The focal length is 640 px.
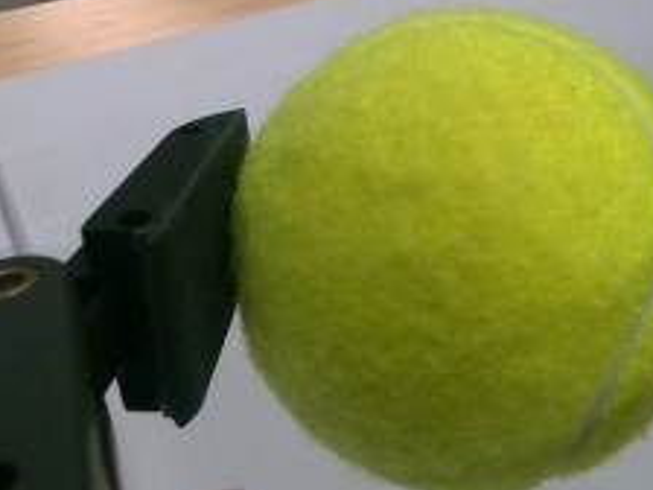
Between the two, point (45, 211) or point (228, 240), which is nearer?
point (228, 240)

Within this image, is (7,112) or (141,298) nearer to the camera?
(141,298)

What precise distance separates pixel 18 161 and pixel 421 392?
0.29m

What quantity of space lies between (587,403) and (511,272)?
0.067 ft

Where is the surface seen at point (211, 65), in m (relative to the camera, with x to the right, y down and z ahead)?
(-0.065, -0.103, 0.372)

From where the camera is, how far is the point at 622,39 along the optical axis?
40.6 cm

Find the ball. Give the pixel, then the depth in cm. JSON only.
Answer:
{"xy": [473, 252], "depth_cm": 7.6}

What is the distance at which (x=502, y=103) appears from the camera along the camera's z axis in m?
0.08

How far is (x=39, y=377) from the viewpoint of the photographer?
0.07m

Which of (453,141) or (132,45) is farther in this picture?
(132,45)

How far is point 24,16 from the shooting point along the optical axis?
0.44 meters

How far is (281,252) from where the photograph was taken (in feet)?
0.29

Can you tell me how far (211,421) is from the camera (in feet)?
0.79

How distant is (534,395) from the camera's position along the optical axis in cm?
7.7

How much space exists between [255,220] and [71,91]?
29.9cm

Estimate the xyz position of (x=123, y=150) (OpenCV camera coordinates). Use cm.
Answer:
(-9.8, -4.7, 32.6)

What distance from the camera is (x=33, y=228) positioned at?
29.5 centimetres
